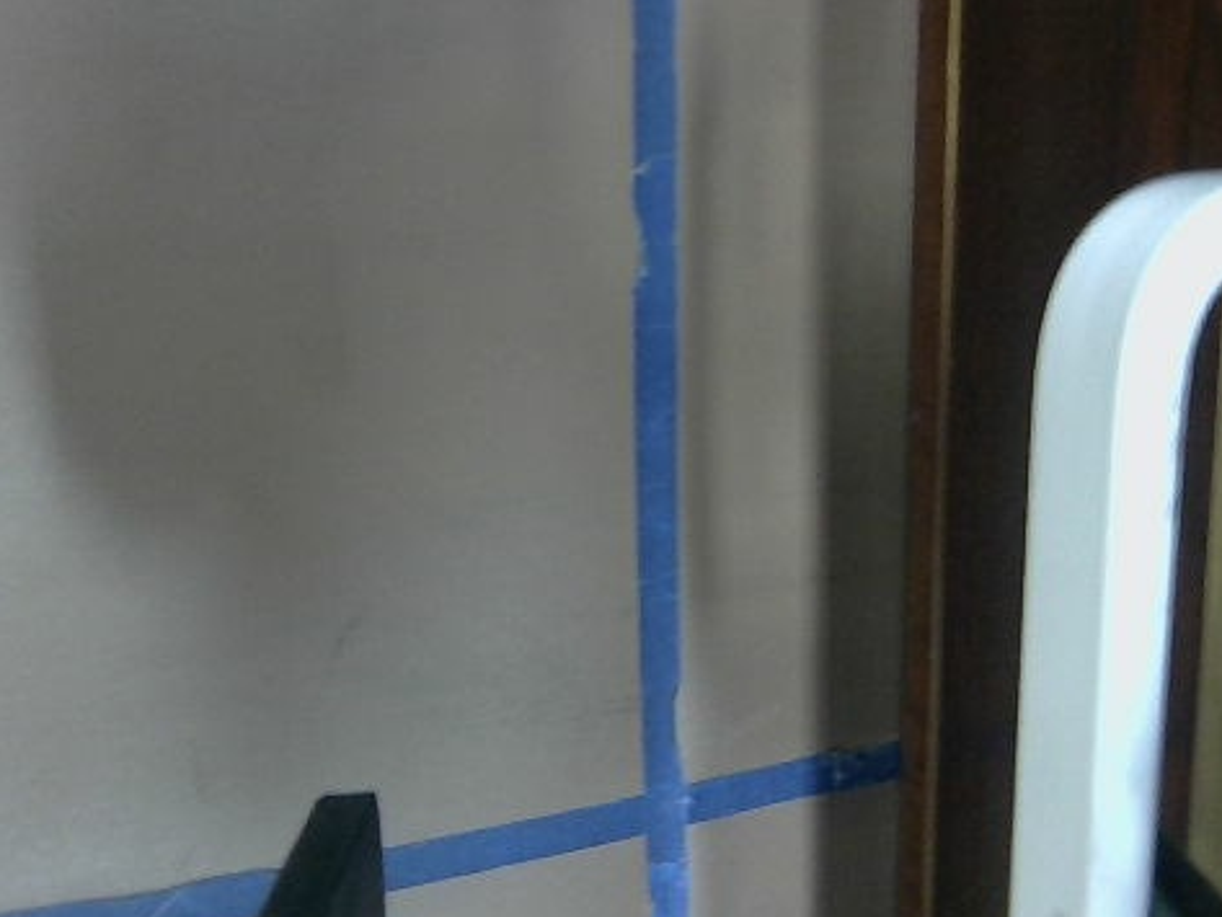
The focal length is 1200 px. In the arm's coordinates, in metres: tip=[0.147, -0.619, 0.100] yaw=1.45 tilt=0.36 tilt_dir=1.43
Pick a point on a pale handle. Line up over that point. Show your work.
Pale handle: at (1117, 548)
Spot straight below the gripper: (507, 608)
Error right in the image ≈ 0.031 m
Error up in the image ≈ 0.043 m
Image right, in the arm's axes = (cos(yaw), sin(yaw)) = (cos(1.45), sin(1.45)) = (0.121, 0.993)
Image up, in the arm's axes = (-sin(yaw), cos(yaw)) = (-0.993, 0.121)
Move = error right × image right + error up × image up = 0.031 × (0.121, 0.993) + 0.043 × (-0.993, 0.121) = (-0.039, 0.036) m
Goal = tip + move = (0.147, -0.619) + (-0.039, 0.036) = (0.108, -0.583) m
Distance to move = √((-0.039)² + 0.036²) = 0.053 m
Lined up already (within 0.02 m)? 0.053 ≥ 0.02, so no
